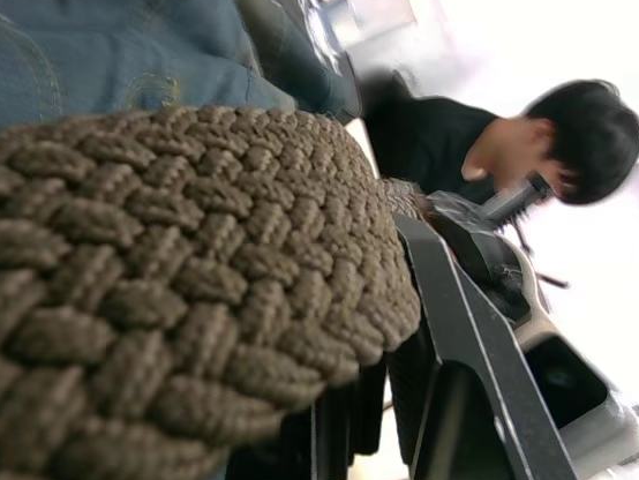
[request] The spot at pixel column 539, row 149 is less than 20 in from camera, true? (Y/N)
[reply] N
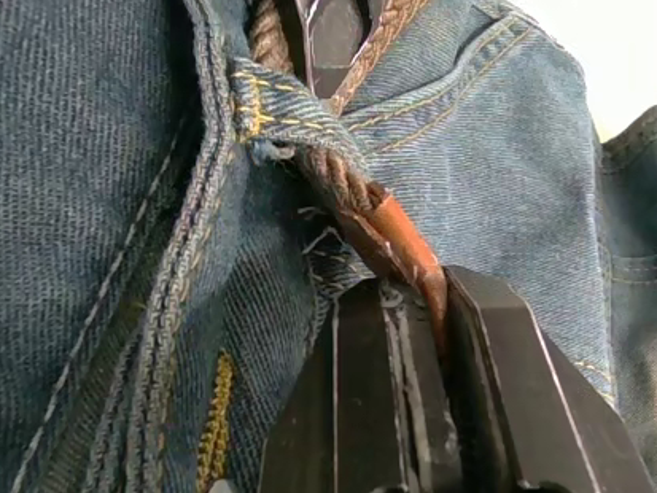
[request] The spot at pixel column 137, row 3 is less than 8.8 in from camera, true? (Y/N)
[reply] Y
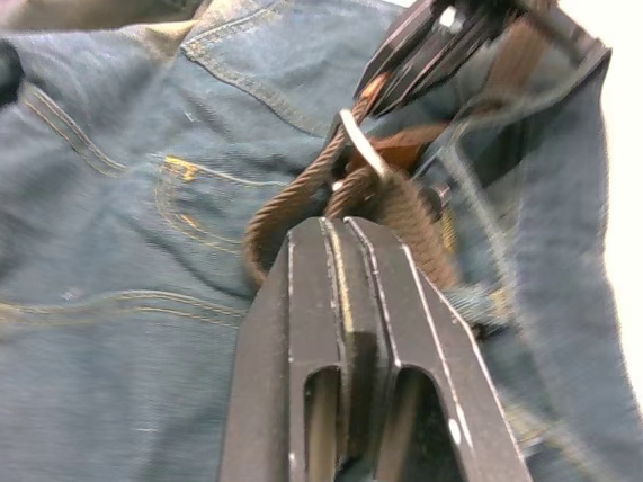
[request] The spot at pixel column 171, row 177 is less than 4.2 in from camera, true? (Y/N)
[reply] N
